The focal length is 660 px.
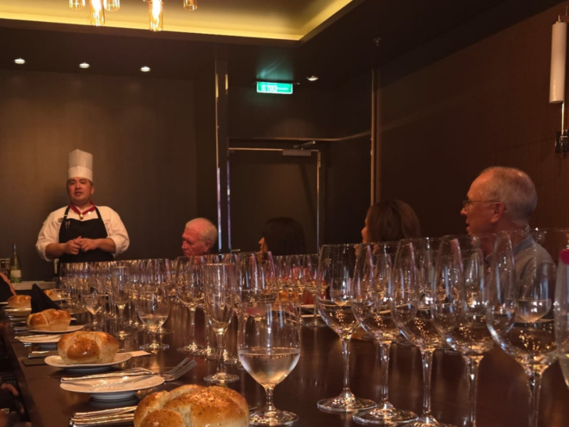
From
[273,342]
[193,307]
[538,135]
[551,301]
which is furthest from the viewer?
[538,135]

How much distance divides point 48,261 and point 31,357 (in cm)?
442

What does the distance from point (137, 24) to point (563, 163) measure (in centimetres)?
328

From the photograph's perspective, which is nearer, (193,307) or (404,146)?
(193,307)

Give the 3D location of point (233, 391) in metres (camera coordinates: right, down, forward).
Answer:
(-0.07, 0.24, 0.88)

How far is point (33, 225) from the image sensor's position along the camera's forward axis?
5809 millimetres

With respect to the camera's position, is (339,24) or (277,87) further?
(277,87)

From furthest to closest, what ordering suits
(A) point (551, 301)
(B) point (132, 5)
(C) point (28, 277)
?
(C) point (28, 277)
(B) point (132, 5)
(A) point (551, 301)

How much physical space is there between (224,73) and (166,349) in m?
4.17

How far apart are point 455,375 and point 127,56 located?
4659mm

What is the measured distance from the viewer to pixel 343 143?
643 centimetres

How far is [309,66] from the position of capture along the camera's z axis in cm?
565

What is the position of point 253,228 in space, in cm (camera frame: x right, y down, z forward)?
(-31, 15, 651)

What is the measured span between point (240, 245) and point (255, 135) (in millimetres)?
1082

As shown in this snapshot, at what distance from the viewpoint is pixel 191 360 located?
4.39 ft

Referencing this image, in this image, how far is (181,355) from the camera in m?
1.57

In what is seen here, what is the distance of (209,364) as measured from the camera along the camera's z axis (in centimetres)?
144

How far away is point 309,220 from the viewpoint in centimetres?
674

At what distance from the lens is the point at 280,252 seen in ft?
13.3

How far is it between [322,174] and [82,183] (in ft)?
8.06

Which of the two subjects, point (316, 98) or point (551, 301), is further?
point (316, 98)

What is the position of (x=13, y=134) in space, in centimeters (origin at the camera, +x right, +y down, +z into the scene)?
(-237, -69, 576)

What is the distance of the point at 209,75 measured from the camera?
5758 mm
